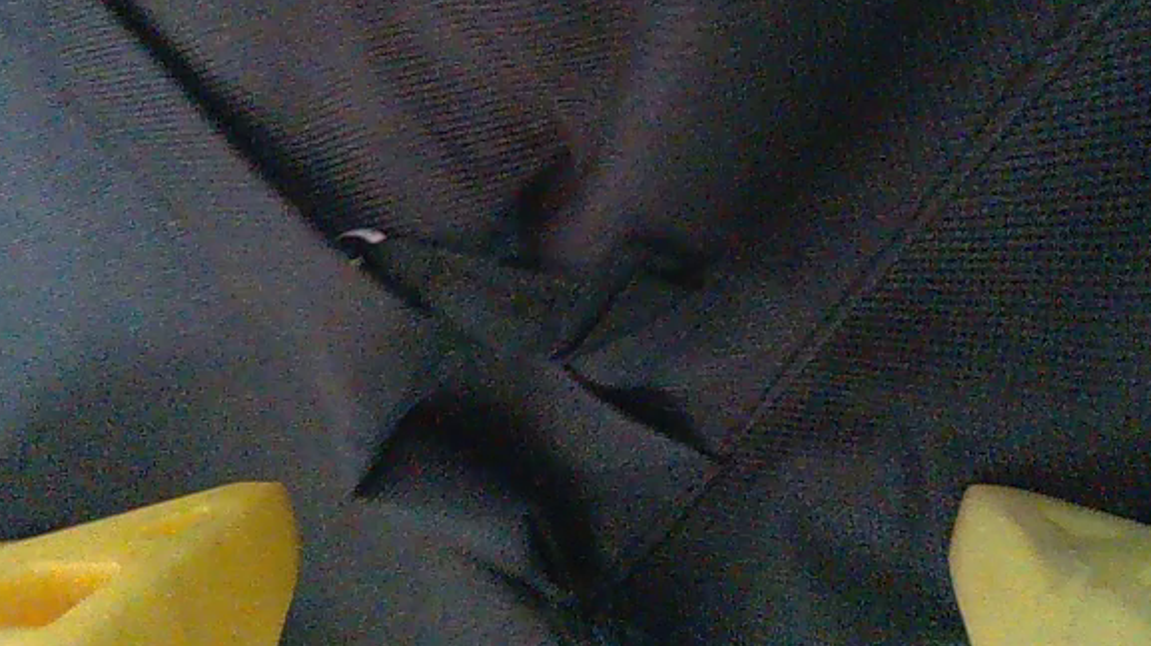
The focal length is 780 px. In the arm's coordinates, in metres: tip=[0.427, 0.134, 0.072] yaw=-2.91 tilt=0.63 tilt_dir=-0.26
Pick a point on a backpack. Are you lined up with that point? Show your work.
Backpack: pixel (583, 345)
Going straight down, the gripper lands at: (684, 478)
Gap right in the image ≈ -0.011 m
Gap up in the image ≈ 0.019 m
Image right, in the arm's axes = (cos(yaw), sin(yaw)) = (cos(-2.91), sin(-2.91)) = (-0.973, -0.230)
Image up, in the arm's axes = (-sin(yaw), cos(yaw)) = (0.230, -0.973)
Move = gap right × image right + gap up × image up = -0.011 × (-0.973, -0.230) + 0.019 × (0.230, -0.973) = (0.015, -0.016) m
Goal = tip + move = (0.427, 0.134) + (0.015, -0.016) = (0.442, 0.118) m
Distance to move = √(0.015² + (-0.016)²) = 0.022 m
Lined up (within 0.02 m)? 0.022 ≥ 0.02, so no
